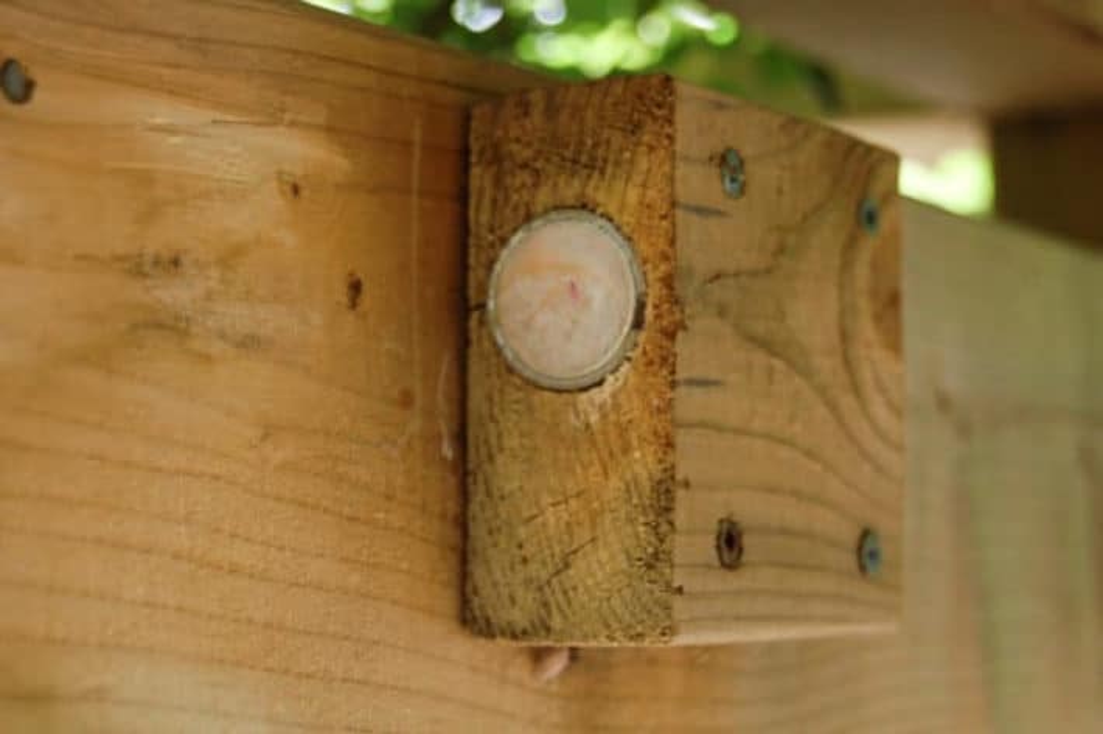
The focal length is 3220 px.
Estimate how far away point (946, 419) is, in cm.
66.1
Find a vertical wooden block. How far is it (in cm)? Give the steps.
Pixel: (695, 380)
Endpoints: (657, 76), (704, 641)
Size in the image = sqrt((704 - 657)**2 + (641 - 76)**2) = 567 px
Actual size ~ 9.0 cm
Depth = focal length * actual size / size in the image = 3220 * 9.0 / 567 = 51.1 cm
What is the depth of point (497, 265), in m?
0.52
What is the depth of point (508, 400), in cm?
51.2
